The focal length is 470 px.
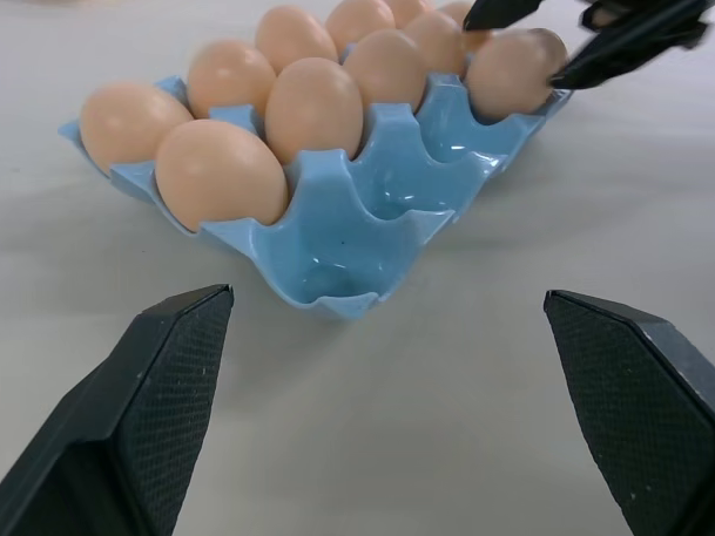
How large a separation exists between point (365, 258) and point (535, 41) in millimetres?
129

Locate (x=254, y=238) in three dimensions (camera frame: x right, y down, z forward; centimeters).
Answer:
(-3.2, -0.9, 14.2)

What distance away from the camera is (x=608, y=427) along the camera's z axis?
0.077 metres

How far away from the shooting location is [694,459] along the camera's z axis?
5.9 cm

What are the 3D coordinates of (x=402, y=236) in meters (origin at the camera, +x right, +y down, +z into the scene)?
(0.015, -0.010, 0.152)

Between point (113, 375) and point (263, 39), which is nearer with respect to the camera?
point (113, 375)

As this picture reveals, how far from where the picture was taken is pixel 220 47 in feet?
0.592

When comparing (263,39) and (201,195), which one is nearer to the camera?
(201,195)

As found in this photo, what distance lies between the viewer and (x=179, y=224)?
152 millimetres

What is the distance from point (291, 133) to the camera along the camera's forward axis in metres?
0.167

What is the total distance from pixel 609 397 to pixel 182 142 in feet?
0.429

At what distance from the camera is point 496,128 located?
204 mm

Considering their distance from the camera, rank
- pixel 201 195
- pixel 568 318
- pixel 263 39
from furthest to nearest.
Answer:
pixel 263 39
pixel 201 195
pixel 568 318

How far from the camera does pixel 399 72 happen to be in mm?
185

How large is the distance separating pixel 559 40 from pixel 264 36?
13.2cm

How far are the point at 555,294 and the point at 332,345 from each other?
0.082 m

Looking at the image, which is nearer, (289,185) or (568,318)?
(568,318)

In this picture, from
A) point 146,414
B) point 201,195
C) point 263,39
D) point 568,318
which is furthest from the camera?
point 263,39

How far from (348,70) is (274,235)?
0.083m

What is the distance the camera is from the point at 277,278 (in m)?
0.150

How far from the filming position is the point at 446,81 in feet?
0.662

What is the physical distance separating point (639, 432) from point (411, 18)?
0.233m

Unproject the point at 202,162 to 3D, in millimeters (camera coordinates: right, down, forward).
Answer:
(-47, -32, 141)
